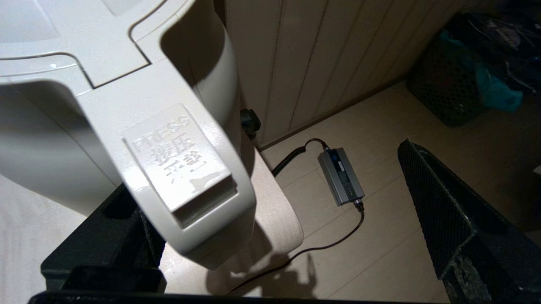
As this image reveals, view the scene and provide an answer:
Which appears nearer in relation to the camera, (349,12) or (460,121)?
(349,12)

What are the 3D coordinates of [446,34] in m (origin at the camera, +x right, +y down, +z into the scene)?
(0.664, -0.448, 1.020)

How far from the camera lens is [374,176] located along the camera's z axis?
44.65 inches

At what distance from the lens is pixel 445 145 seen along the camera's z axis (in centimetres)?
122.6

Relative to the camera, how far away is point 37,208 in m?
0.229

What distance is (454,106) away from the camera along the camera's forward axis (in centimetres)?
116.2

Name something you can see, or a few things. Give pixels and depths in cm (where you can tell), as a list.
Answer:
- handle [181, 169]
- grey power adapter [340, 175]: 106.8 cm

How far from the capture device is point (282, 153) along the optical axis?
116.6 cm

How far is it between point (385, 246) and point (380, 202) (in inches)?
6.56

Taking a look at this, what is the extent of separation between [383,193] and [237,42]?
2.796 feet

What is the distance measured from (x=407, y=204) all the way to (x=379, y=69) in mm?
557

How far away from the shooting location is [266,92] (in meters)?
0.804

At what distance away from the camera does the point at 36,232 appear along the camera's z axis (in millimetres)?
221

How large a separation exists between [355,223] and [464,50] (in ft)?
2.466

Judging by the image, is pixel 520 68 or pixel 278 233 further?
pixel 520 68

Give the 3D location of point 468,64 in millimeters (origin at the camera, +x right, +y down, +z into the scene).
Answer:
(729, -327, 999)

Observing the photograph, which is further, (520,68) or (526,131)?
(526,131)

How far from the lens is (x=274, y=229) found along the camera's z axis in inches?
10.58
